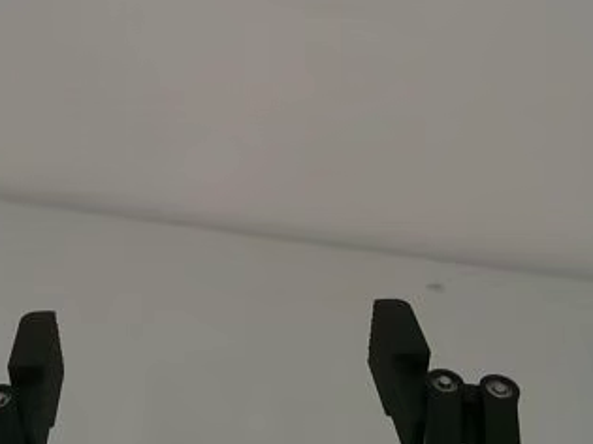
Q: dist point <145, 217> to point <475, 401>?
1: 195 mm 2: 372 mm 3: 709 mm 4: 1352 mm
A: 2: 372 mm
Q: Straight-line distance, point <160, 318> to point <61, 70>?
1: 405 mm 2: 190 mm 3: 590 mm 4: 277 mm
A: 2: 190 mm
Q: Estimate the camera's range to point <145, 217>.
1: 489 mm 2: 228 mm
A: 1: 489 mm
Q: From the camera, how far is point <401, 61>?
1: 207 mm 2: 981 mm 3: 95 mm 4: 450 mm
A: 4: 450 mm
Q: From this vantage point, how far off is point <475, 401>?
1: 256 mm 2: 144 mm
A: 2: 144 mm
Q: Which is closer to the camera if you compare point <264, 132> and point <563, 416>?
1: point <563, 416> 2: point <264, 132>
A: 1: point <563, 416>
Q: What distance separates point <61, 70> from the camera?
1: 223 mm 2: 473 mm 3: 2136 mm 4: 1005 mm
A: 2: 473 mm
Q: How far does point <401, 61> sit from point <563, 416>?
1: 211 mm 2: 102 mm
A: 1: 211 mm
